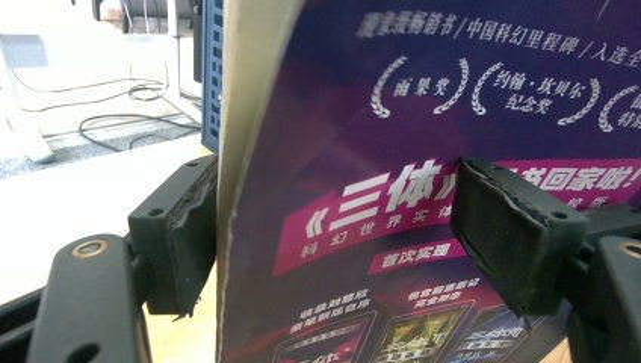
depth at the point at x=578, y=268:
0.07m
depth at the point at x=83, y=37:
1.48m
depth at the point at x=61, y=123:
1.53m
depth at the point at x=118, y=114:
1.71m
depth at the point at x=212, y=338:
0.25m
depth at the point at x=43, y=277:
0.26m
